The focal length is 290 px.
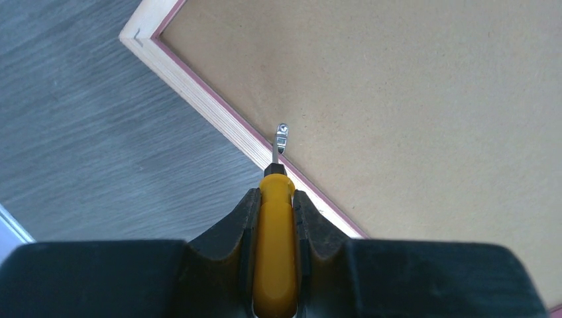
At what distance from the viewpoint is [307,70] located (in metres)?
0.190

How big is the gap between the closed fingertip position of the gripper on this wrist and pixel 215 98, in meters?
0.086

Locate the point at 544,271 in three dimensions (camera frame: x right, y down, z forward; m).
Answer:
(0.235, 0.098, 0.253)

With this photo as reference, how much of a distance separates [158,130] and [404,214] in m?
0.208

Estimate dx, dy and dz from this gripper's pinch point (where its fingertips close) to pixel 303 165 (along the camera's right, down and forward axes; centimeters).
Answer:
(2.0, -1.4, 7.1)

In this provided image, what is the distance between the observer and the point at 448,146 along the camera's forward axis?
207 mm

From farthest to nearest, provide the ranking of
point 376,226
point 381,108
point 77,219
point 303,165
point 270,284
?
1. point 77,219
2. point 376,226
3. point 303,165
4. point 381,108
5. point 270,284

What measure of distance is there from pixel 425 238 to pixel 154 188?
0.771 feet

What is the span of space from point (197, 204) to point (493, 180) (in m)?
0.238

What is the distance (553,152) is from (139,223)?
1.106 feet

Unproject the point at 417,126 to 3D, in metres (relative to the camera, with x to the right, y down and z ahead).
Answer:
(0.097, -0.024, 0.202)

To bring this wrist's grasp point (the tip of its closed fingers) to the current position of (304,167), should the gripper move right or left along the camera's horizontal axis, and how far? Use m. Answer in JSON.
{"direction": "right", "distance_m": 0.021}

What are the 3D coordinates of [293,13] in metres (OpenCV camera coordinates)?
(0.008, -0.091, 0.175)

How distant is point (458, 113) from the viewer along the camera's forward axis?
0.197 meters

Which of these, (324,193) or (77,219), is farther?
(77,219)

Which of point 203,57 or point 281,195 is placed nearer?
point 281,195

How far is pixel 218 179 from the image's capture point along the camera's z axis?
23.6cm

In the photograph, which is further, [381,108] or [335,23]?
[381,108]

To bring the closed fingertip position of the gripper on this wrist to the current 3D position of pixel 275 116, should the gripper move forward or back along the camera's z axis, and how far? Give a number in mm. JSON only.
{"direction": "forward", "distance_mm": 55}

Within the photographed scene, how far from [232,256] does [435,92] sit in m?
0.185

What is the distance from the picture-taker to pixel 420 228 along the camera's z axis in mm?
239

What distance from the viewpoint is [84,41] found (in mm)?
193

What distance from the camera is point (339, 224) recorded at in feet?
0.752

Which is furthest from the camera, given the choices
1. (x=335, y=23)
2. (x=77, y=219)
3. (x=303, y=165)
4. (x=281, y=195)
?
(x=77, y=219)

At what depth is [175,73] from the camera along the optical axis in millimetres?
187

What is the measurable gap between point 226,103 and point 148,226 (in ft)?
0.470

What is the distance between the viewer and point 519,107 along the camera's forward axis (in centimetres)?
19.3
